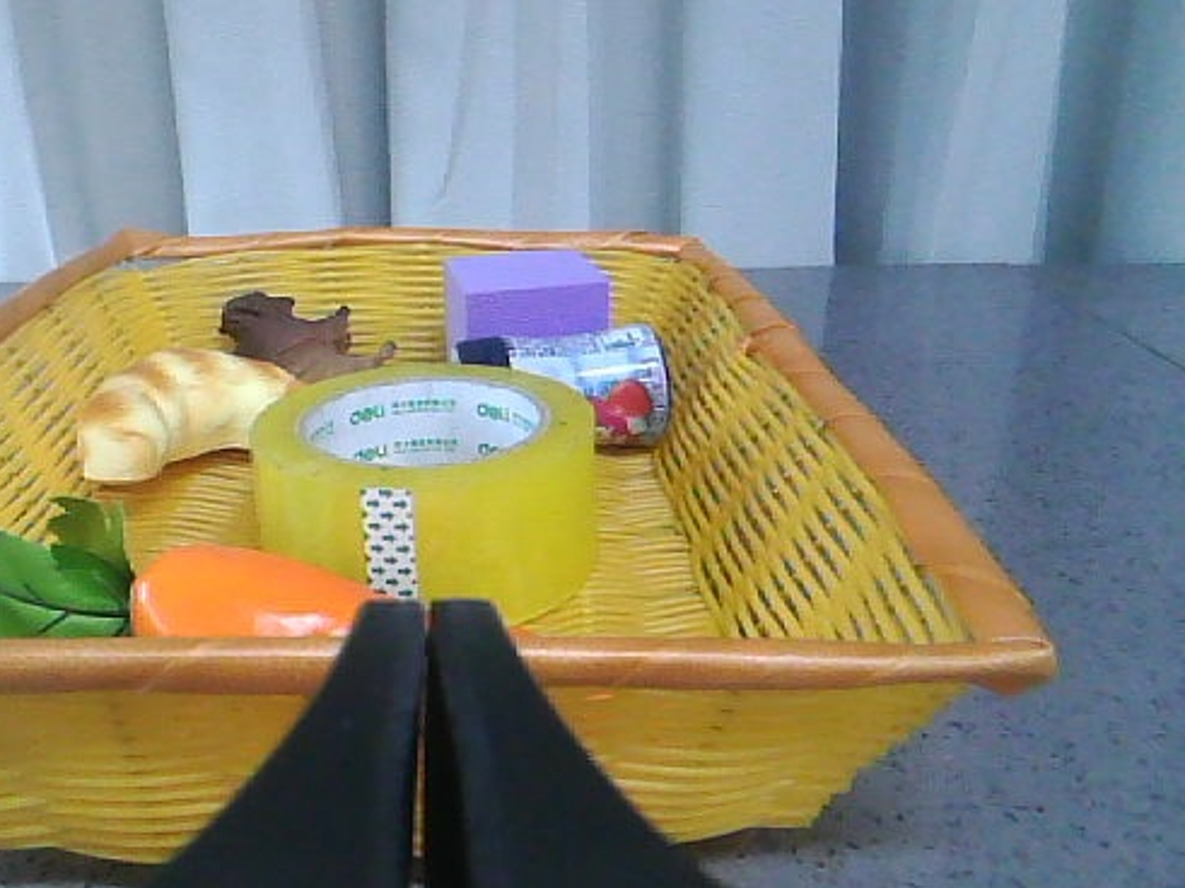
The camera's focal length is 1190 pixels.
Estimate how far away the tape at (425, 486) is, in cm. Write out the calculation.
Real size ~ 10.2 cm
Edge pixels: (258, 475), (594, 503)
Apparent size = sqrt((594 - 258)**2 + (503 - 475)**2) = 337 px
Distance = focal length * real size / apparent size = 1190 * 10.2 / 337 = 36.0 cm
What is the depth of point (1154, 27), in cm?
69.6
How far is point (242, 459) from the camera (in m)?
0.46
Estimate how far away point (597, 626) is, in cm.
34.5
